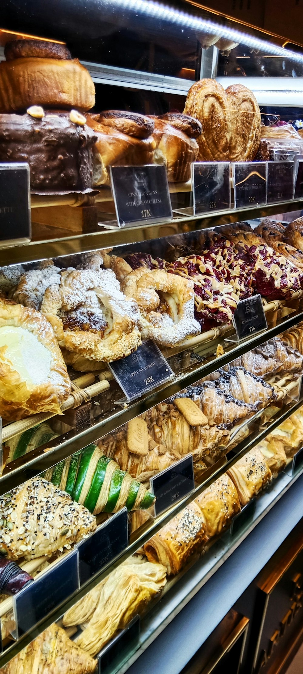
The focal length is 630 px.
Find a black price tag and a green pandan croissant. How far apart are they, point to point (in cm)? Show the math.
Black price tag: at (46, 593), depth ≈ 60.8 cm
Green pandan croissant: at (99, 483), depth ≈ 71.0 cm
Offset in the image plane ≈ 9.4 cm
Depth offset = 71.0 - 60.8 = 10.2 cm
Total distance = √(offset in the image plane² + depth offset²) = √(9.4² + 10.2²) = 13.9 cm
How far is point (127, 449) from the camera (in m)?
0.79
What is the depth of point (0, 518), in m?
0.62
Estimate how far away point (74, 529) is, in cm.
65.2
